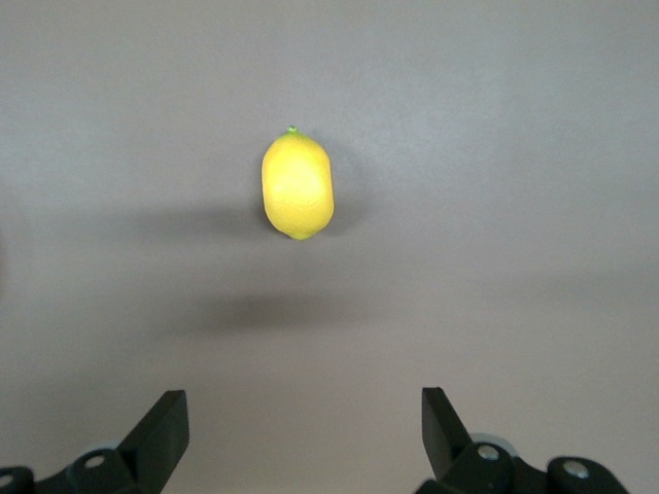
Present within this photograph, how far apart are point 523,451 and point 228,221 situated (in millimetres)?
389

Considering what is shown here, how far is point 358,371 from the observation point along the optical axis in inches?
15.83

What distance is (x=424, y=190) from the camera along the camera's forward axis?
0.370 metres

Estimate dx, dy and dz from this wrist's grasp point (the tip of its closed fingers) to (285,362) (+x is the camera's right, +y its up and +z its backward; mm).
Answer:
(-36, -55, -236)

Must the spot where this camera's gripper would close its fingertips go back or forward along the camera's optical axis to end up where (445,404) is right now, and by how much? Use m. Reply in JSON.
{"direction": "back", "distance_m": 0.032}

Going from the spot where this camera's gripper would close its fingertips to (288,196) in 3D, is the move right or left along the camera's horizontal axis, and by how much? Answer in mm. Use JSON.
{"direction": "left", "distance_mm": 23}

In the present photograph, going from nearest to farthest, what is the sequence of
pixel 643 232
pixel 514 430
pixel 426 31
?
pixel 426 31 < pixel 643 232 < pixel 514 430

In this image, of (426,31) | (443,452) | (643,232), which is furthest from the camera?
(643,232)

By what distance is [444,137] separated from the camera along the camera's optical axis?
36.1 centimetres

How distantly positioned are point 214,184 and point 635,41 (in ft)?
1.298

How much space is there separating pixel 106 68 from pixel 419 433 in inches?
18.19

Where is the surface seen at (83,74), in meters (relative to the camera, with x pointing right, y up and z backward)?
(-0.219, 0.154, -0.348)

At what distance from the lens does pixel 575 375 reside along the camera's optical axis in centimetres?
40.6

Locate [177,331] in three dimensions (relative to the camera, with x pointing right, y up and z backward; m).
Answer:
(-0.152, -0.082, -0.392)

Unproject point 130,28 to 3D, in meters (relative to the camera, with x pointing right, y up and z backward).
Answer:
(-0.175, 0.191, -0.342)

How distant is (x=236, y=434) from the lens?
0.413m

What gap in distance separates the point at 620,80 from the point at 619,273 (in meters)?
0.179

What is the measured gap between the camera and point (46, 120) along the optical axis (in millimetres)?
355

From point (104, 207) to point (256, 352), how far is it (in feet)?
0.655

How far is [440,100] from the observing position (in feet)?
1.166

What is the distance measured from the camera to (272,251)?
1.243 ft

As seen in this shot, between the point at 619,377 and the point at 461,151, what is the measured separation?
287 mm

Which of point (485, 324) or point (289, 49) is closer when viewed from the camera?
point (289, 49)

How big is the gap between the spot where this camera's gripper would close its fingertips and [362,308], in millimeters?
230

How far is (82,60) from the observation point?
346 millimetres

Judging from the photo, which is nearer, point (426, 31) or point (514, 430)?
point (426, 31)
